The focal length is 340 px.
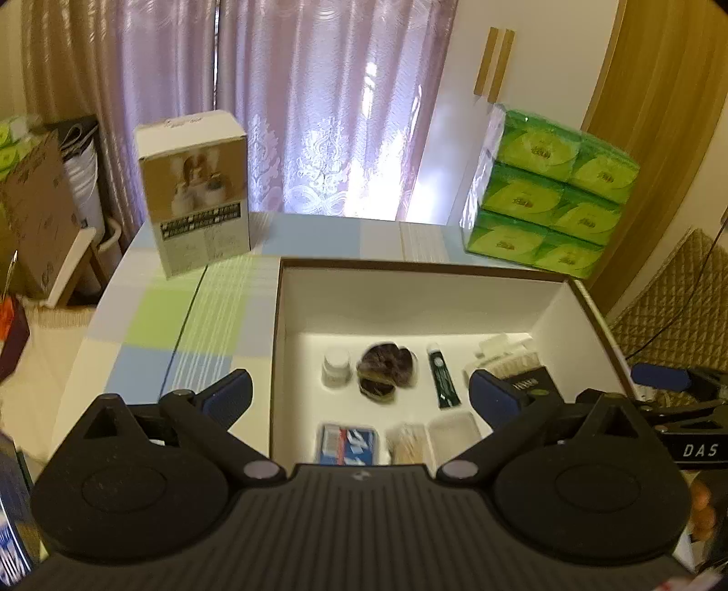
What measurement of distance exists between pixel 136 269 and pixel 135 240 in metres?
0.073

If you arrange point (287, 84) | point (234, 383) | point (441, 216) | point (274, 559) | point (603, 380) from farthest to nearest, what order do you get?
point (441, 216)
point (287, 84)
point (603, 380)
point (234, 383)
point (274, 559)

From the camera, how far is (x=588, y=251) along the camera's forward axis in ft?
1.674

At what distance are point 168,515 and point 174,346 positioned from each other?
359mm

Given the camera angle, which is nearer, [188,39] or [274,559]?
[274,559]

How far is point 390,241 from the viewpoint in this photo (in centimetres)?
54.4

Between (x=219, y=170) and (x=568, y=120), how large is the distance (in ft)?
2.008

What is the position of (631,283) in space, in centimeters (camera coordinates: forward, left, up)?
(82.0, -84.3, 2.5)

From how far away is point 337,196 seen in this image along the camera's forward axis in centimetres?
143.1

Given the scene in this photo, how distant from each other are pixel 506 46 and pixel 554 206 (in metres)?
0.512

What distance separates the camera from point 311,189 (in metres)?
1.389

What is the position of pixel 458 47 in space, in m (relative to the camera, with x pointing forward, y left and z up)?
(0.884, -0.321, 0.810)

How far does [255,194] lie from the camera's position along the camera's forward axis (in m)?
1.338

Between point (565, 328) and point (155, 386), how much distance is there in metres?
0.484

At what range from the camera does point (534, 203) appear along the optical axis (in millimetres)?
478

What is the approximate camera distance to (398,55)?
1.010m

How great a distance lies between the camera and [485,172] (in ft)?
1.605

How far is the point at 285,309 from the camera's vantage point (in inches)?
13.82

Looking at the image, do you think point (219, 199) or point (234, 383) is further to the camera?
point (219, 199)

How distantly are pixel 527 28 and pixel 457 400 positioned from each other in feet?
2.694

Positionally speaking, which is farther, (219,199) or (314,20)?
(314,20)

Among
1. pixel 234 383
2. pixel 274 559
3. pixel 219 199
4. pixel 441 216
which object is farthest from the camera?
pixel 441 216

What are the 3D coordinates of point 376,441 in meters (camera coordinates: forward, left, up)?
(0.288, -0.013, -0.136)
